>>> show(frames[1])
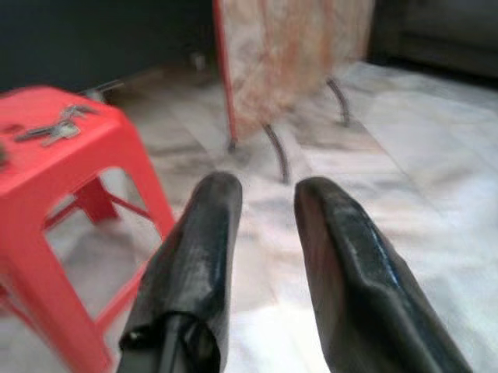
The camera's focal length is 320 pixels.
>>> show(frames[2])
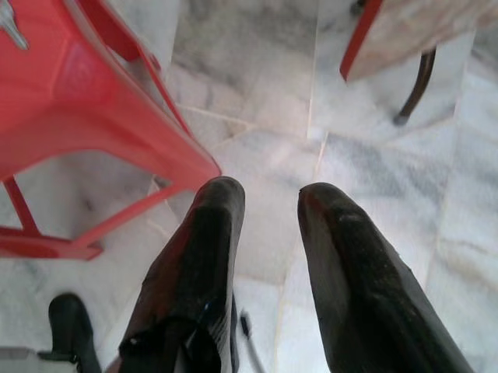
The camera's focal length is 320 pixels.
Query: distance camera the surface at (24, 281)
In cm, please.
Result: About 63.2 centimetres from the camera.
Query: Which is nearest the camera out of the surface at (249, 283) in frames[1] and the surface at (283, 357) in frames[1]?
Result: The nearer one is the surface at (283, 357) in frames[1].
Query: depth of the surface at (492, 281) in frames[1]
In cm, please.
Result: 76.7 centimetres from the camera.
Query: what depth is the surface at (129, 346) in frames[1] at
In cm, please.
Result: It's 6.4 centimetres away.
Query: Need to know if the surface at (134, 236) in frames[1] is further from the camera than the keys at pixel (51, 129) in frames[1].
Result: yes
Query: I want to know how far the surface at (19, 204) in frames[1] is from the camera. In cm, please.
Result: Approximately 40.6 centimetres.
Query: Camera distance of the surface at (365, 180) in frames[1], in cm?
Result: I'd say 104.5 centimetres.
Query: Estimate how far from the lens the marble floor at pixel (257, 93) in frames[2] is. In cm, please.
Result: 68.8 centimetres.
